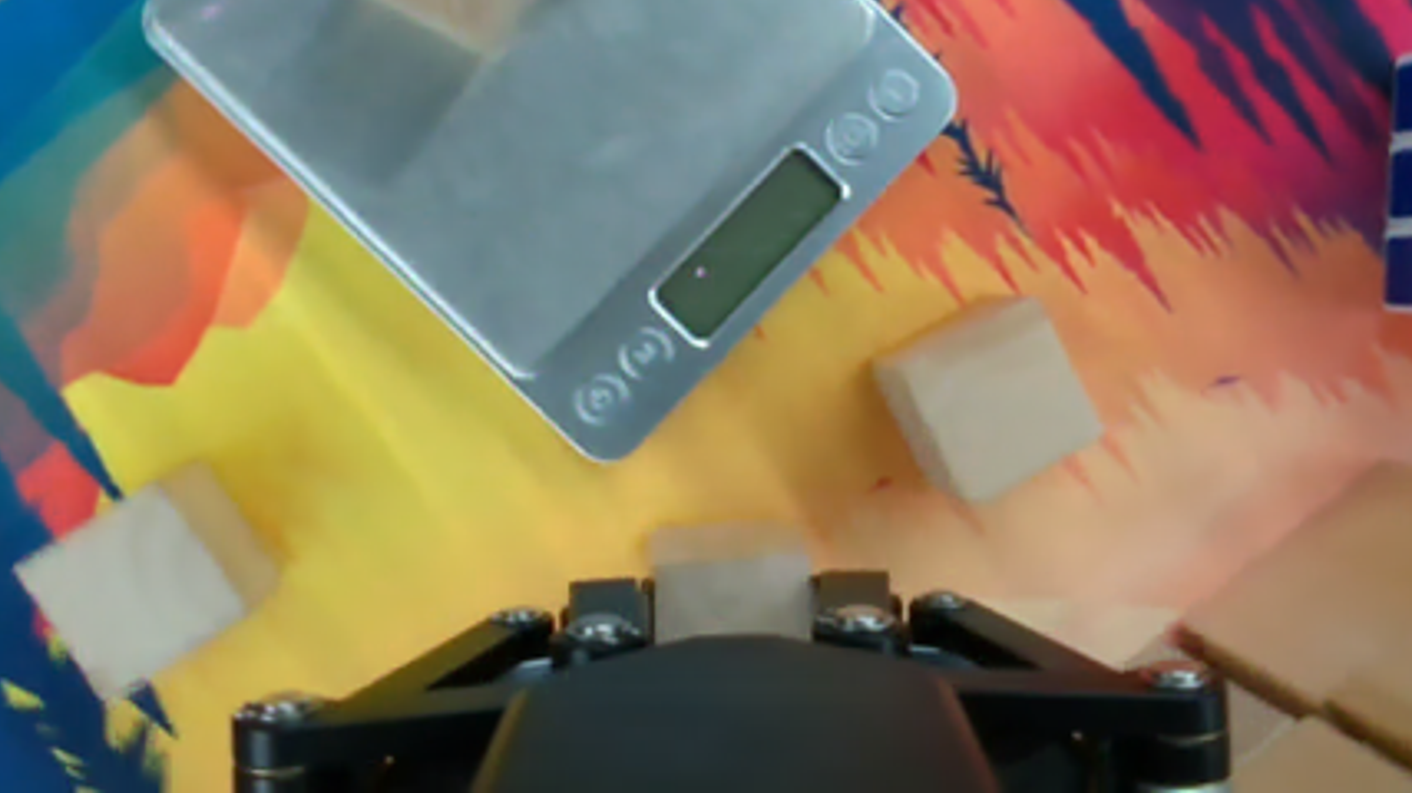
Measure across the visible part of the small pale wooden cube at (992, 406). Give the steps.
Real span ≈ 3.3 cm
Edge pixels: (950, 322), (1027, 476)
Span in the image = √((1027 - 950)² + (476 - 322)²) = 172 px
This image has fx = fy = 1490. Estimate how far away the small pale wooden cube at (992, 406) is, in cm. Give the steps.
Distance from the camera = focal length × real span / span in the image = 1490 × 3.3 / 172 = 28.6 cm
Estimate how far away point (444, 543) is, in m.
0.300
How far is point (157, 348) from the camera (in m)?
0.295
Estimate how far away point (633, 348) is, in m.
0.295
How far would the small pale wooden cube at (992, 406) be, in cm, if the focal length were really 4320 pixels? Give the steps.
Distance from the camera = focal length × real span / span in the image = 4320 × 3.3 / 172 = 82.9 cm
